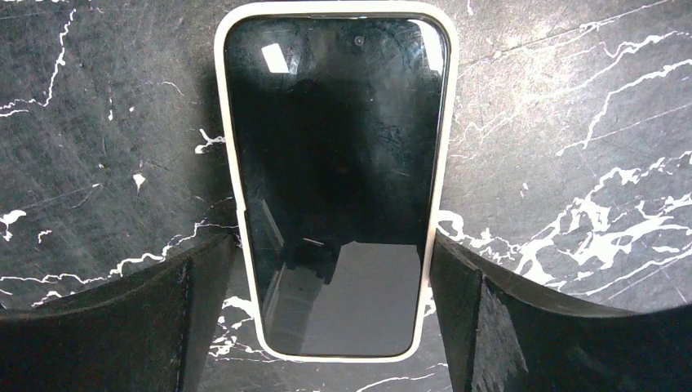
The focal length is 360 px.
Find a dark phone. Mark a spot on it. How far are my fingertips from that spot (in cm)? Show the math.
Where the fingertips would meet: at (327, 241), depth ≈ 14.9 cm
Dark phone: at (334, 79), depth ≈ 11.4 cm
Ahead = object depth - fingertip depth = 11.4 - 14.9 = -3.5 cm
Right of the fingertips ≈ 0.4 cm
Down from the fingertips ≈ -5.6 cm
Total distance = sqrt(ahead^2 + right^2 + down^2) = sqrt((-3.5)^2 + 0.4^2 + (-5.6)^2) = 6.6 cm
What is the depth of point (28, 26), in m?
0.113
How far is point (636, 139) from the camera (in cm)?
13.5
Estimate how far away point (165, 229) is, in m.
0.149
